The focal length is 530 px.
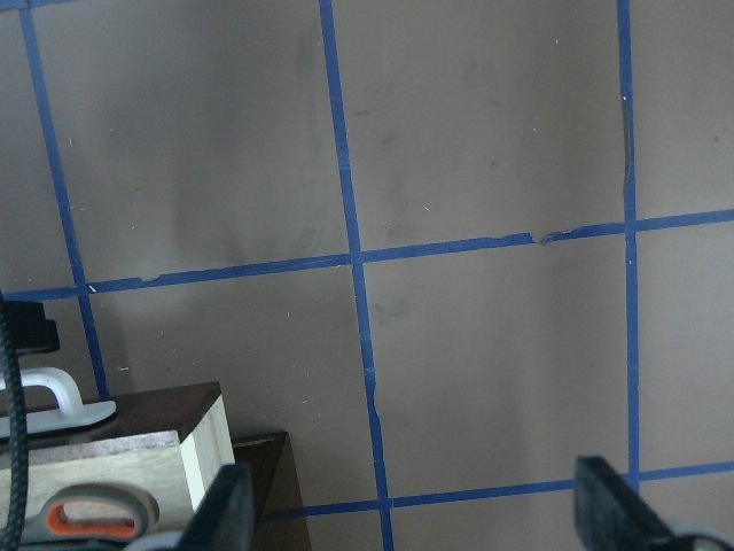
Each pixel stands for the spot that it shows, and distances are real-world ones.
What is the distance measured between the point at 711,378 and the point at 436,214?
0.972 ft

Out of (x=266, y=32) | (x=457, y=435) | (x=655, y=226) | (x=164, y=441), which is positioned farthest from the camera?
(x=457, y=435)

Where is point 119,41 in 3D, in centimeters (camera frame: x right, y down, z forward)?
(-20.3, -19.2, 43.2)

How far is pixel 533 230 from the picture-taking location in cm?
46.1

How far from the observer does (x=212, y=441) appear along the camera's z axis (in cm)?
33.4

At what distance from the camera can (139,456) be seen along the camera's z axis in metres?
0.32

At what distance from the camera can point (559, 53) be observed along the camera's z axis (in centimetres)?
43.4

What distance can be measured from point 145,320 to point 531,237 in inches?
13.77

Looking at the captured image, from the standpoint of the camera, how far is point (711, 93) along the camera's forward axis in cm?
43.9

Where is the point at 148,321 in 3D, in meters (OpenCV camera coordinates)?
(-0.197, 0.040, 0.477)

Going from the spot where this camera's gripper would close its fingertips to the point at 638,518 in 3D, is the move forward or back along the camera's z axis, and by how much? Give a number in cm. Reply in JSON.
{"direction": "back", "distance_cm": 4.8}

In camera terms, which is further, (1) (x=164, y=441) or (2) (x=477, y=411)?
(2) (x=477, y=411)

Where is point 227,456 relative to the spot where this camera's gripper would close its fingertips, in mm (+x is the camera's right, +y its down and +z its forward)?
(-106, 61, 193)

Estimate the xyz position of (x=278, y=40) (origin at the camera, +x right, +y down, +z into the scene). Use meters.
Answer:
(-0.073, -0.192, 0.432)

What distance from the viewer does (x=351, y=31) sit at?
431mm

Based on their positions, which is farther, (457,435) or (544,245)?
(457,435)

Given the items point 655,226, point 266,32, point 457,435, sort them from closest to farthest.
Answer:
point 266,32 < point 655,226 < point 457,435

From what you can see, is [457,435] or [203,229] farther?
[457,435]

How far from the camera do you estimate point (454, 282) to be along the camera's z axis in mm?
470

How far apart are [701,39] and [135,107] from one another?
18.42 inches

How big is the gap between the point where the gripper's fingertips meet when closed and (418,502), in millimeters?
385

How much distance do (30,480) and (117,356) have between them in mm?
164

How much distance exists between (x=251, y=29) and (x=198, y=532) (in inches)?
16.25

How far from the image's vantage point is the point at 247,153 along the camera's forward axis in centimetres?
44.9

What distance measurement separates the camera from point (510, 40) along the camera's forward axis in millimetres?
432

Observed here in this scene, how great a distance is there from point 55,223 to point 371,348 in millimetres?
296

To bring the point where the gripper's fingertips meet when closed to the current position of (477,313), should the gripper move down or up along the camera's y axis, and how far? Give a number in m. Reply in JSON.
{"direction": "up", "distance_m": 0.025}
